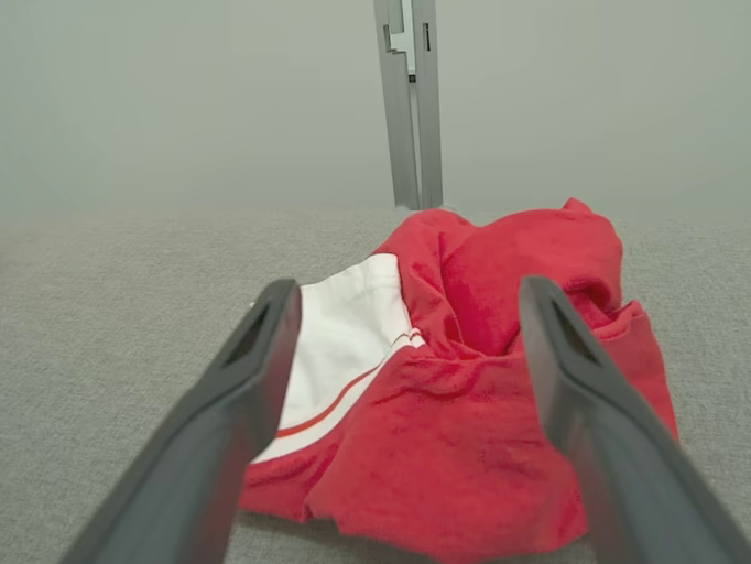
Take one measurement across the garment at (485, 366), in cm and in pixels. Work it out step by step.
True span ≈ 14.9 cm
Endpoints: (432, 556), (529, 212)
Apparent span = √((529 − 432)² + (556 − 212)²) = 357 px
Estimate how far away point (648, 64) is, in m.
0.687
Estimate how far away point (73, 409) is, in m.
0.305
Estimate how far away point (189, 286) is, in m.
0.406
